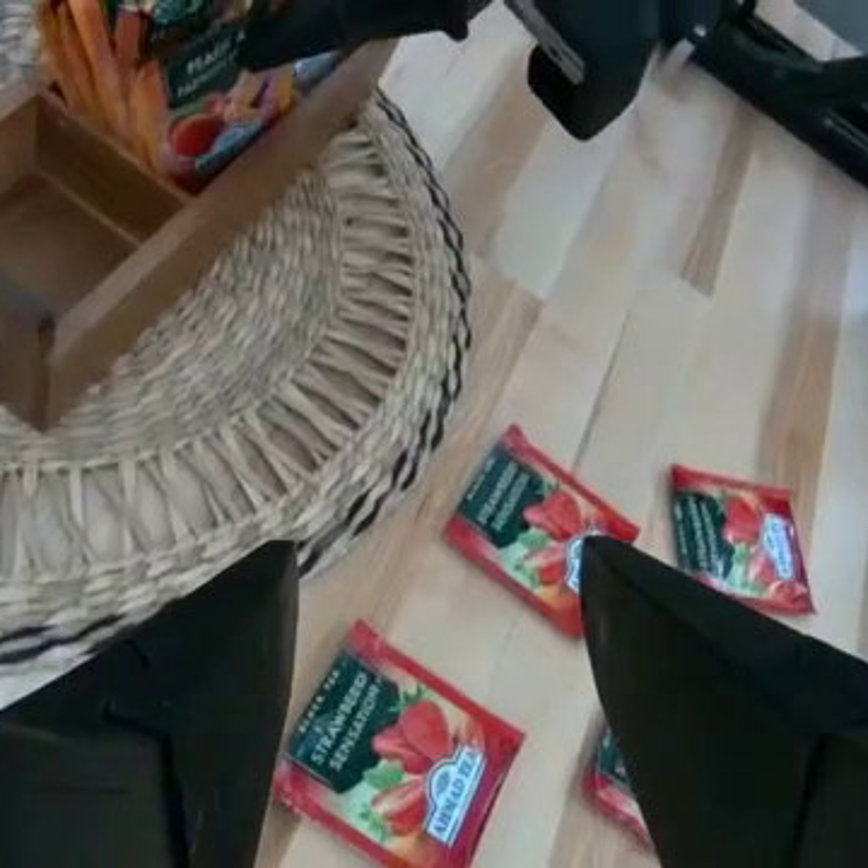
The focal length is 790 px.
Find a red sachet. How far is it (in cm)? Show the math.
Pixel: (394, 739)
Edge pixels: (309, 704), (487, 816)
Size in the image = √((487 − 309)² + (816 − 704)²) = 210 px
Physical size ≈ 7.3 cm
Distance = focal length × physical size / size in the image = 790 × 7.3 / 210 = 27.5 cm
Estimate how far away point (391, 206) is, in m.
0.377
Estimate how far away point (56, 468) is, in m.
0.266
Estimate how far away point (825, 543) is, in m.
0.395
